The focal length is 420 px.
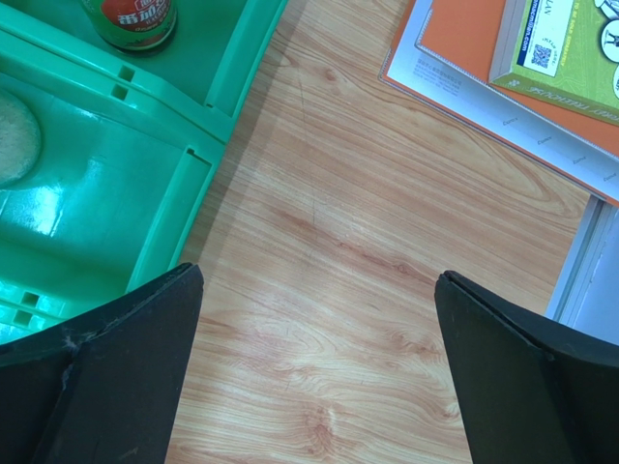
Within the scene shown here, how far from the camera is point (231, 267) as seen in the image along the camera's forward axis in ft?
1.003

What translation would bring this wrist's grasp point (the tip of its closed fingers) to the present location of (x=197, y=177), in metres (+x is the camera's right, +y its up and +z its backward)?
(-0.073, 0.051, -0.112)

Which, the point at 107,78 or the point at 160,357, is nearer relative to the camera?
the point at 160,357

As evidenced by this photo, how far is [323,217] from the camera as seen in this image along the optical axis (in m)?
0.318

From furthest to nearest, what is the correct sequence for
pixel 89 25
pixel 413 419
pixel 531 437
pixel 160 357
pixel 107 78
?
pixel 413 419, pixel 89 25, pixel 107 78, pixel 160 357, pixel 531 437

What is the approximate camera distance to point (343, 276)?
0.324 m

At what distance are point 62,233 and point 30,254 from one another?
0.023 m

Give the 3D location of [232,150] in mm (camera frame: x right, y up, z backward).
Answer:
(-55, 59, -301)

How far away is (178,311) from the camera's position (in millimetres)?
127

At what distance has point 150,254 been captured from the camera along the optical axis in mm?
252

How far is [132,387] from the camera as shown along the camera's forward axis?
9.7cm

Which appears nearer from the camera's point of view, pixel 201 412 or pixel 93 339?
pixel 93 339

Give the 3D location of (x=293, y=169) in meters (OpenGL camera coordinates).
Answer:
(-0.012, 0.047, -0.311)

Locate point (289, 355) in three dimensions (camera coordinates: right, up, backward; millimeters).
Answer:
(-15, -94, -318)

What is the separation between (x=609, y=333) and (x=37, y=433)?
1.517ft

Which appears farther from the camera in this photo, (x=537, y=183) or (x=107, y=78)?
(x=537, y=183)

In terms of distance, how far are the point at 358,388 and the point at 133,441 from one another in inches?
10.16

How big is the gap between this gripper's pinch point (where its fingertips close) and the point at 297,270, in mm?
168

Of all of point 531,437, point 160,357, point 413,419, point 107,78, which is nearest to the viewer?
point 531,437

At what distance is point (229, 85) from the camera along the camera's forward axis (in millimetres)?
258

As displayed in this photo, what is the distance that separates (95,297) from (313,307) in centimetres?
15.2

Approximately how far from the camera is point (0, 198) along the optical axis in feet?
0.887

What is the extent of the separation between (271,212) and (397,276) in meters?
0.114

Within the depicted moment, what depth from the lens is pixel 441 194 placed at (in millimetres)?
338

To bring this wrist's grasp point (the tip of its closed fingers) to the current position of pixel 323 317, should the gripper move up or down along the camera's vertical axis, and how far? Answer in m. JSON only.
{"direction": "down", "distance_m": 0.050}

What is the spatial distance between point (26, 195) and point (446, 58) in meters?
0.287

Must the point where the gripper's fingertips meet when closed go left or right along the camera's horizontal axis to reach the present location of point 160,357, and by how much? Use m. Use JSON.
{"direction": "left", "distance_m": 0.043}
